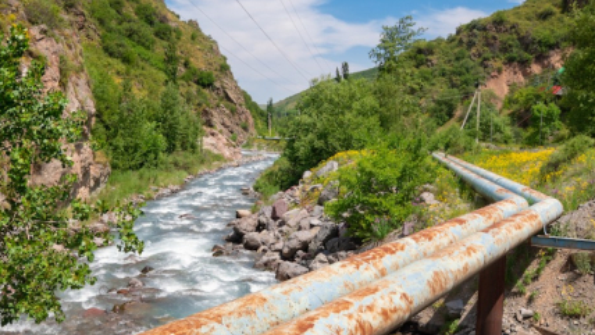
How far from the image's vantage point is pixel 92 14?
62.2 metres

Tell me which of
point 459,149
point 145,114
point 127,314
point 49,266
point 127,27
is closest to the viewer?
point 49,266

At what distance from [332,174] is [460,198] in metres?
9.36

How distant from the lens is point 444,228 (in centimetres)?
601

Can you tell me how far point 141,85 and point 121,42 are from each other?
950 cm

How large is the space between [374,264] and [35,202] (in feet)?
14.7

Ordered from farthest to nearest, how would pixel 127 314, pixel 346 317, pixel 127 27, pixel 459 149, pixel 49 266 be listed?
pixel 127 27 > pixel 459 149 > pixel 127 314 > pixel 49 266 > pixel 346 317

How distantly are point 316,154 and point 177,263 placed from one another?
1869 cm

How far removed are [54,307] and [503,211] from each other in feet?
22.6

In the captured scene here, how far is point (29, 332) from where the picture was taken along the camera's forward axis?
37.0 ft

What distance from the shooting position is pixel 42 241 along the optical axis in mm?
5779

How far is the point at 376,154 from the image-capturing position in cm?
1595

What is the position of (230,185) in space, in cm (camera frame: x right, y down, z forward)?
(-585, 156, 4024)

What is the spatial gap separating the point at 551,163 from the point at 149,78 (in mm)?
53998

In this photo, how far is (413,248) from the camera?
5102 mm

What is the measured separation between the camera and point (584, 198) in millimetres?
11111

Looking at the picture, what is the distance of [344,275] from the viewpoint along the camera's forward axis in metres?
4.09

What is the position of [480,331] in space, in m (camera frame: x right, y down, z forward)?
(3.32, 2.99, 8.75)

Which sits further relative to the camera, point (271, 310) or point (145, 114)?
point (145, 114)

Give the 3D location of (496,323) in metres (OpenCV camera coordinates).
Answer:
(3.57, 2.79, 8.63)

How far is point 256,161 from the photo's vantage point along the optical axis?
65.6 meters

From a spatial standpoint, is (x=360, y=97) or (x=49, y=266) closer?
(x=49, y=266)

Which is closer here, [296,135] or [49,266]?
[49,266]
